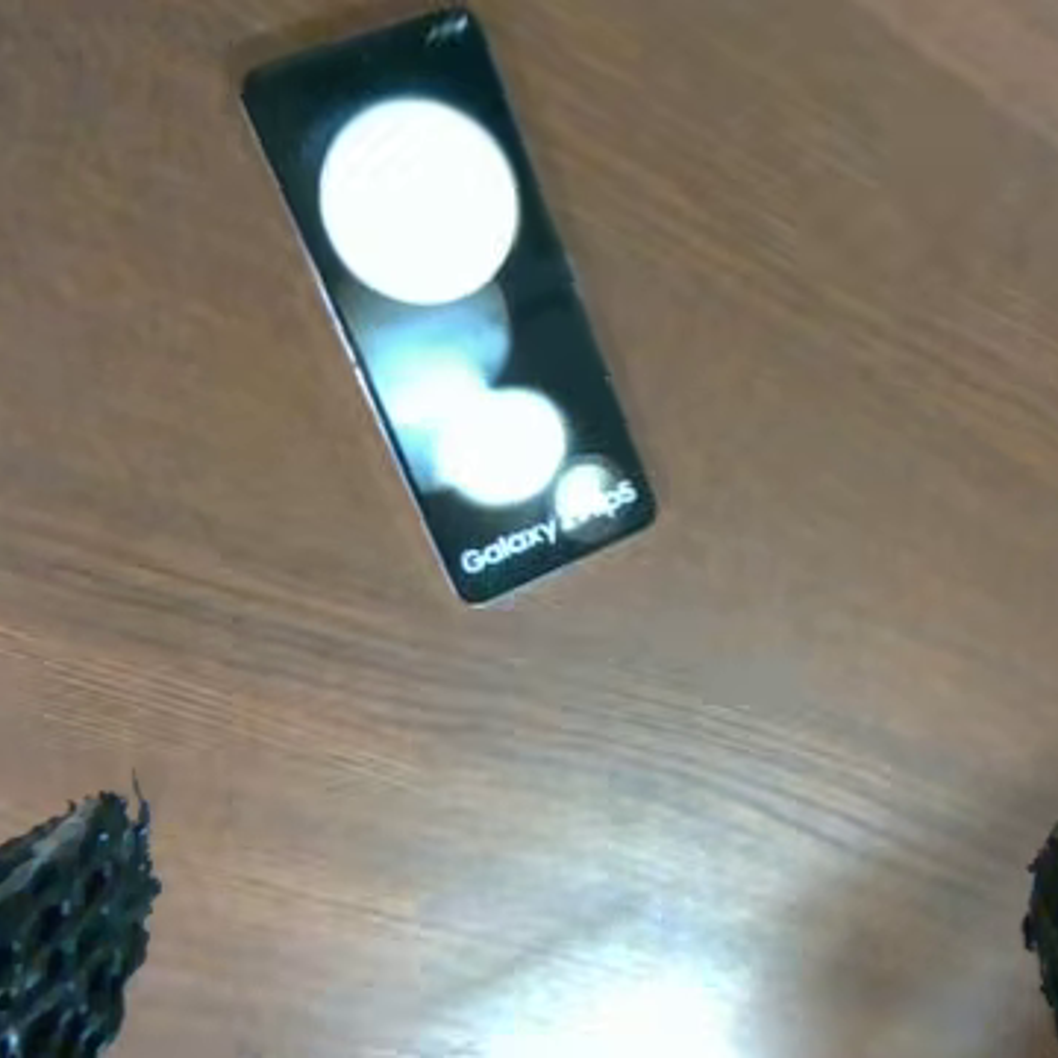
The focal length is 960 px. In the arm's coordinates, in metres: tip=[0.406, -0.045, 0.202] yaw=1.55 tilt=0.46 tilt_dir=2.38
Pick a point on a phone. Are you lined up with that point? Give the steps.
Phone: at (383, 121)
Where the gripper would land: (392, 557)
Error right in the picture ~ -0.002 m
Error up in the picture ~ 0.125 m
Picture right, in the arm's axes = (cos(yaw), sin(yaw)) = (cos(1.55), sin(1.55)) = (0.021, 1.000)
Picture up, in the arm's axes = (-sin(yaw), cos(yaw)) = (-1.000, 0.021)
Move = error right * picture right + error up * picture up = -0.002 * (0.021, 1.000) + 0.125 * (-1.000, 0.021) = (-0.125, 0.001) m
Target = tip + move = (0.406, -0.045) + (-0.125, 0.001) = (0.281, -0.044) m
Length of the move = sqrt((-0.125)**2 + 0.001**2) = 0.125 m
Lined up (within 0.02 m)? 0.125 >= 0.02, so no
